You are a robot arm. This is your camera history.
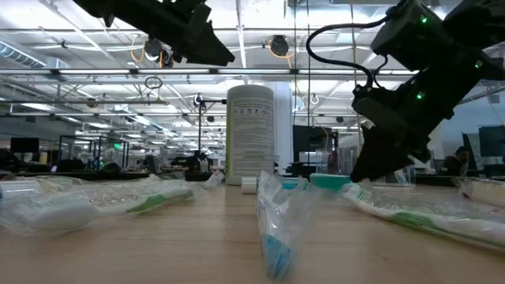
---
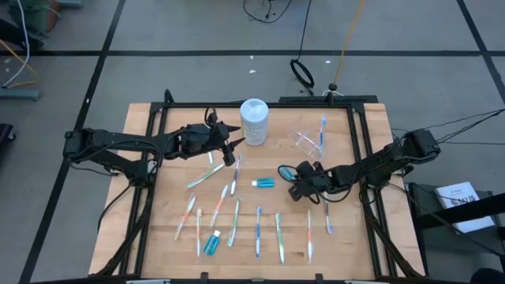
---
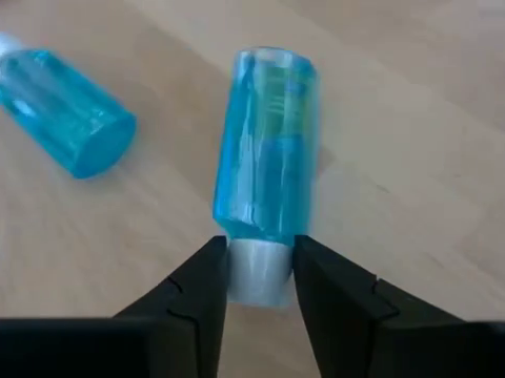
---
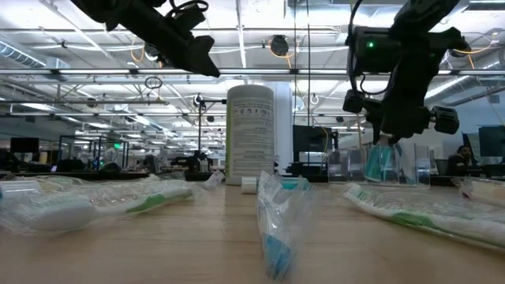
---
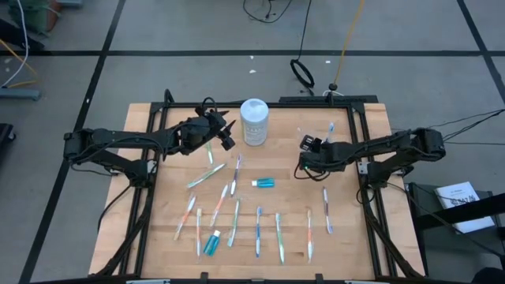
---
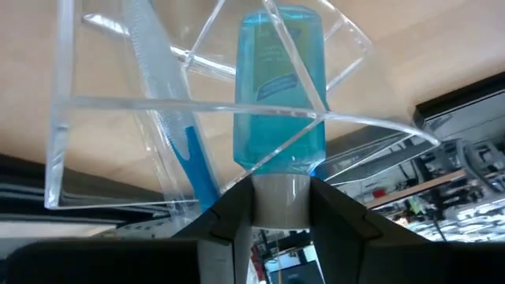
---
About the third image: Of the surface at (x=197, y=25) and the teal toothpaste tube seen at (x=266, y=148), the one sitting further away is the surface at (x=197, y=25).
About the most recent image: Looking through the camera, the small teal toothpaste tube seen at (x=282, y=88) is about 9.6 cm away.
